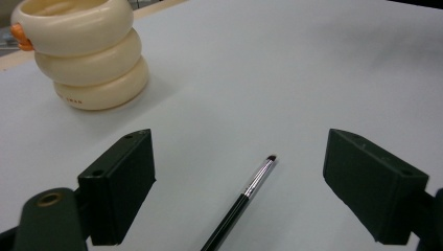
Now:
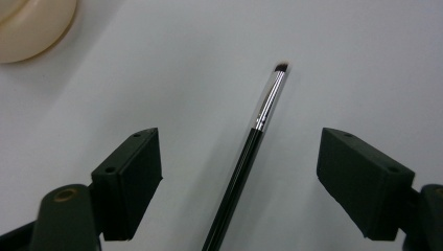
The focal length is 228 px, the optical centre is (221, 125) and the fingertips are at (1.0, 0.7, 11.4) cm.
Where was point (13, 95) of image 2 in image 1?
[72, 130]
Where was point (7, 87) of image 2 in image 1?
[71, 124]
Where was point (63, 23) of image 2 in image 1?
[130, 95]
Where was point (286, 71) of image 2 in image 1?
[274, 161]
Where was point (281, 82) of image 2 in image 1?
[269, 167]
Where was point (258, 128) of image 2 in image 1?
[246, 194]
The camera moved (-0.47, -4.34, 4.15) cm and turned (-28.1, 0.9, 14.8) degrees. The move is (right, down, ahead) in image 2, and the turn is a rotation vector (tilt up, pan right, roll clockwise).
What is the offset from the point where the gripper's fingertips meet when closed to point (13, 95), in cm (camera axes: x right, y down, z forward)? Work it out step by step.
Same point in image 1: (72, 130)
Lens distortion: small
Corrected for the turn = (72, 130) rotated by (28.1, -0.9, -14.8) degrees = (47, 55)
Shift in y = 55 - 95 = -40 px
Pixels from centre = 55 - 125 = -70 px
Depth = (focal length × move down - pixels from centre × move ahead) / shift = (228 × (-4.34) - (-70) × 4.15) / (-40) = (-989.52 - (-290.5)) / (-40) = -699.02 / (-40) = 17.5 cm
Right of the camera ≈ -16.2 cm
Down from the camera ≈ -2.3 cm
Offset = (right, down, depth) - fingertips = (-16.2, -2.3, 17.5) - (1.0, 0.7, 11.4) = (-17.2, -3.0, 6.1) cm
Between the fingers? no
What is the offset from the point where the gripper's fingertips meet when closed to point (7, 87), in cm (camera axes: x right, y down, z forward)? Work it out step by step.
Same point in image 1: (71, 124)
Lens distortion: small
Corrected for the turn = (71, 124) rotated by (28.1, -0.9, -14.8) degrees = (42, 49)
Shift in y = 49 - 87 = -38 px
Pixels from centre = 49 - 125 = -76 px
Depth = (focal length × move down - pixels from centre × move ahead) / shift = (228 × (-4.34) - (-76) × 4.15) / (-38) = (-989.52 - (-315.4)) / (-38) = -674.12 / (-38) = 17.7 cm
Right of the camera ≈ -16.8 cm
Down from the camera ≈ -3.0 cm
Offset = (right, down, depth) - fingertips = (-16.8, -3.0, 17.7) - (1.0, 0.7, 11.4) = (-17.8, -3.7, 6.3) cm
Between the fingers? no
